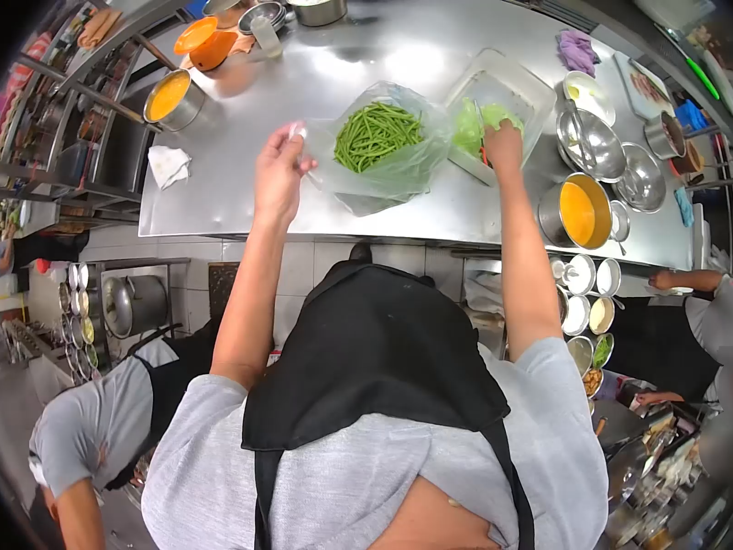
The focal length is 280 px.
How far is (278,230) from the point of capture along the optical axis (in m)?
0.358

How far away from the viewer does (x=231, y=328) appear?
0.369 metres

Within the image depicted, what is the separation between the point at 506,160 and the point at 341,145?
1.189 ft

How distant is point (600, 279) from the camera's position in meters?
0.660

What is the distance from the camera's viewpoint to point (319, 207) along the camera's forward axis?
2.337 ft

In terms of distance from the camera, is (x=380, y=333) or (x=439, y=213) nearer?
(x=380, y=333)

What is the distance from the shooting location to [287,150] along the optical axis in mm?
344

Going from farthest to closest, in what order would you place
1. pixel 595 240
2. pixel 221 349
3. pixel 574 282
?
pixel 574 282, pixel 595 240, pixel 221 349

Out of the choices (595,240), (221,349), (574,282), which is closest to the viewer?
(221,349)

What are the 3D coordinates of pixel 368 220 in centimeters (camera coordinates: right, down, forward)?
(0.4, -14.3, 73.6)

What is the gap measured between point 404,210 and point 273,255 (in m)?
0.425

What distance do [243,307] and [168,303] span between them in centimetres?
143.9

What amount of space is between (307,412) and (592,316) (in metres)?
0.869

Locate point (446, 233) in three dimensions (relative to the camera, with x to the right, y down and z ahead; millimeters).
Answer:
(198, -106, 681)

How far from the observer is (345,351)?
257 mm

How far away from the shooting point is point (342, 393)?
197 millimetres

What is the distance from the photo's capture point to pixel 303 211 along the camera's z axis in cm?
69.4

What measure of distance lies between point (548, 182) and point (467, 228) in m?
0.294

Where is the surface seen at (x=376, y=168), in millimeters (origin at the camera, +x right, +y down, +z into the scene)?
(18, -198, 496)

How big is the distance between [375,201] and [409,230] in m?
0.147

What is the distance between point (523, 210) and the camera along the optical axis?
0.400m

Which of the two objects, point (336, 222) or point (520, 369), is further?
point (336, 222)

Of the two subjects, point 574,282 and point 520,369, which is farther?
point 574,282
